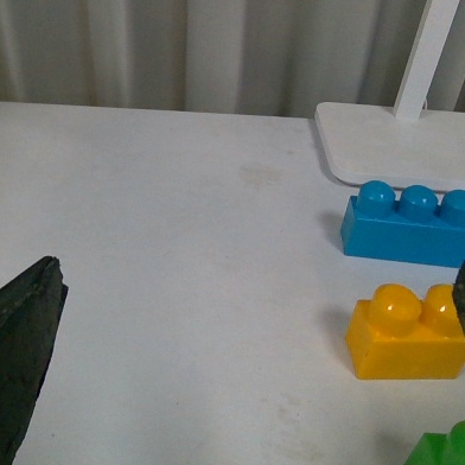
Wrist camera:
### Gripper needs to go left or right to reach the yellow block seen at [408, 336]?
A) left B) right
B

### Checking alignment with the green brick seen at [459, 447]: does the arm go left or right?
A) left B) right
B

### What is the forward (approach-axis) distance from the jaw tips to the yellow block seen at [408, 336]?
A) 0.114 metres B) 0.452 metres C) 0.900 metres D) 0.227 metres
A

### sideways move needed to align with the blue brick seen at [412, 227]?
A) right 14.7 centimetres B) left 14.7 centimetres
A

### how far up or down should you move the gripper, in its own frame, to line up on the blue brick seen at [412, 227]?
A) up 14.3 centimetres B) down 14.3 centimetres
B

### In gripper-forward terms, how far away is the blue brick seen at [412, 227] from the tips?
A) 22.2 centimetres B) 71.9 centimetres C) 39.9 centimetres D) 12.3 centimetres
A

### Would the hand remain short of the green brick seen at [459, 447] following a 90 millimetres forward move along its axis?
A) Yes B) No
B

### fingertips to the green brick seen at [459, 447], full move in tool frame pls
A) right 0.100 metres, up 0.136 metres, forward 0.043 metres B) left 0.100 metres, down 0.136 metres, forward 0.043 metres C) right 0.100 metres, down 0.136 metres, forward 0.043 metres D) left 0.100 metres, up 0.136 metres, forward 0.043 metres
C

